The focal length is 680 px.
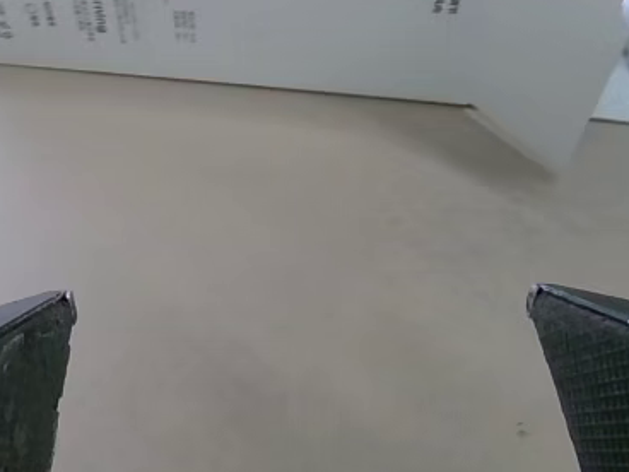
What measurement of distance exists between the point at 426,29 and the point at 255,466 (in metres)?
0.19

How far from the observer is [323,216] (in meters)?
0.25

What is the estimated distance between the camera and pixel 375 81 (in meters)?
0.30

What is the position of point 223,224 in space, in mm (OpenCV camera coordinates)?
(-33, -4, 240)

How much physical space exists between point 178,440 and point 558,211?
16.8cm

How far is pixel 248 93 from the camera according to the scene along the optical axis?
30.6 cm

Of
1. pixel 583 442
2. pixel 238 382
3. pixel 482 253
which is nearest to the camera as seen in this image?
pixel 583 442

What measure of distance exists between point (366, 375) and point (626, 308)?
118 mm

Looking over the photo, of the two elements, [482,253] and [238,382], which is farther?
[482,253]

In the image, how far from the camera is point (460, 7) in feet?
0.90

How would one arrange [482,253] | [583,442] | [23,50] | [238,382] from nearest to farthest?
1. [583,442]
2. [238,382]
3. [482,253]
4. [23,50]

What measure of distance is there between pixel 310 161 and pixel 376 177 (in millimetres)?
27

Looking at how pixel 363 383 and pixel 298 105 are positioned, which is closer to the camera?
pixel 363 383

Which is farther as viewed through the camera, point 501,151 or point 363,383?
point 501,151

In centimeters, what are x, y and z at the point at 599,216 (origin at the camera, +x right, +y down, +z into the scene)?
(10.7, -0.8, 26.0)

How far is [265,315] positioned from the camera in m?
0.21

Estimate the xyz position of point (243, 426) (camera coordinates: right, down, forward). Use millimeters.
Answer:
(-19, 51, 179)

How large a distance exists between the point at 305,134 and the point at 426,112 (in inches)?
2.31

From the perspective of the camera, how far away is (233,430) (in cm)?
17.8

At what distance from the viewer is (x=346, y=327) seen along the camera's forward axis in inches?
8.23

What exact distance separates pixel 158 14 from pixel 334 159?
0.10m

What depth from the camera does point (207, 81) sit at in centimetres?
31.0

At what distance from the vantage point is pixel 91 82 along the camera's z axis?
30.4cm
